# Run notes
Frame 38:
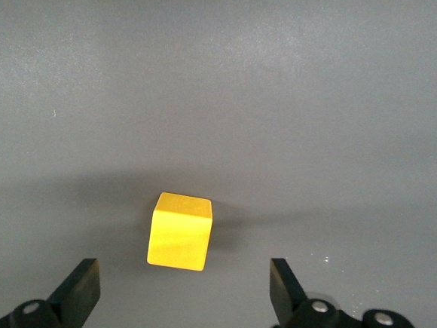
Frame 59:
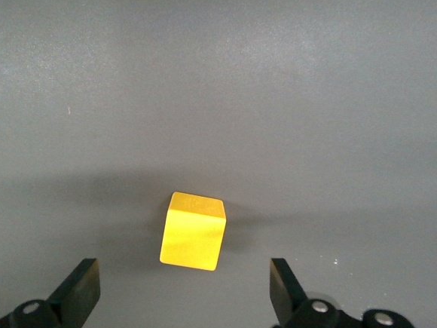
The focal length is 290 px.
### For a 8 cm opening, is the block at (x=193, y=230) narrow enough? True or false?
true

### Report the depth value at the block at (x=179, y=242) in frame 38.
24.3 cm

